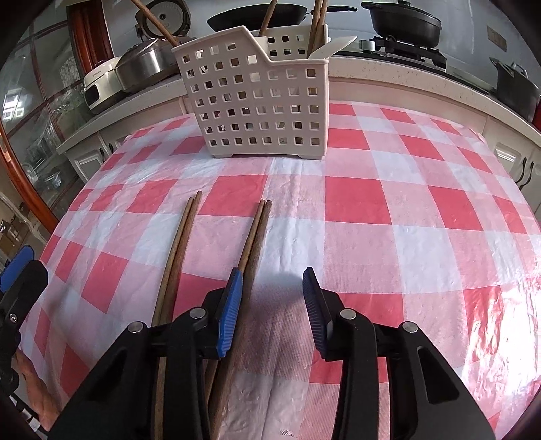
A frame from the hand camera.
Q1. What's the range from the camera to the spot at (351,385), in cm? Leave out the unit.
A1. 4.3

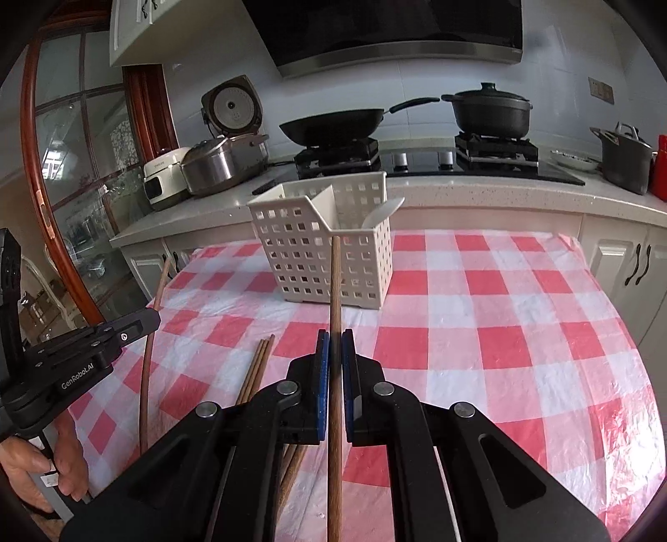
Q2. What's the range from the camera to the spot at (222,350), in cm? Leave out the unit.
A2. 29.3

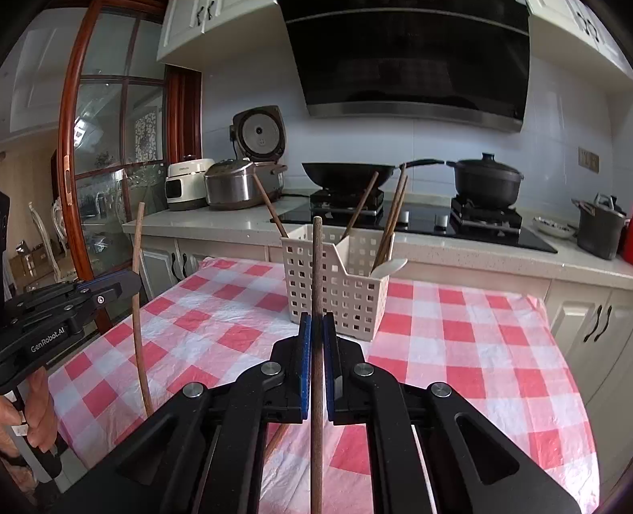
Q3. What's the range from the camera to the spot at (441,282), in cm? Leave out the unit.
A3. 49.5

